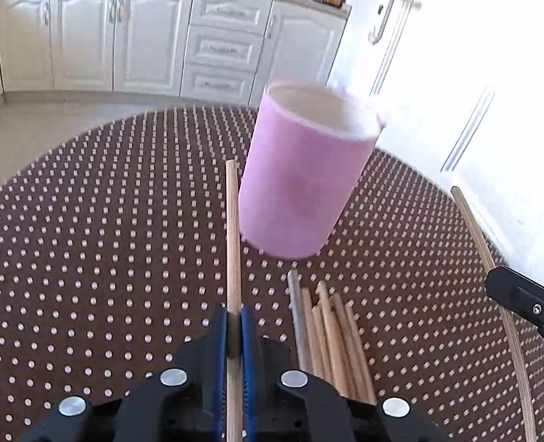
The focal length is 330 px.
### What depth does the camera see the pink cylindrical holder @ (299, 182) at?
19.8 centimeters

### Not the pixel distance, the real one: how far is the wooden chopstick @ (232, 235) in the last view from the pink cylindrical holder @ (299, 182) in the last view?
6.8 centimeters

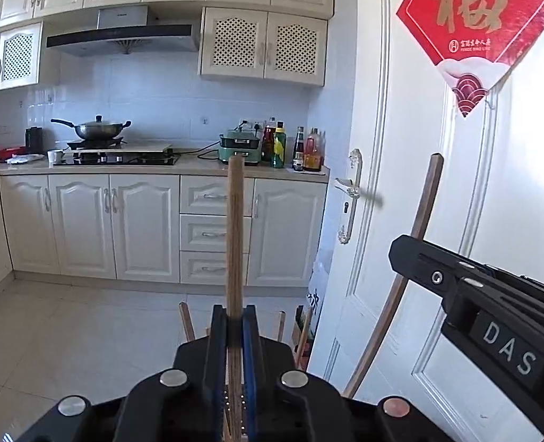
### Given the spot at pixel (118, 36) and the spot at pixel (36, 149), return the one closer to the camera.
the spot at pixel (118, 36)

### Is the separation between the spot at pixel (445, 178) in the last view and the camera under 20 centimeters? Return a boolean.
false

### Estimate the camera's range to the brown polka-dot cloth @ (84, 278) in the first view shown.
18.9 centimeters

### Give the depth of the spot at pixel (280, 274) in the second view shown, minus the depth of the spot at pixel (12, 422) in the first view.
186.8 centimeters

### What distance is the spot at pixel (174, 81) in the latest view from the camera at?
198.4 centimeters

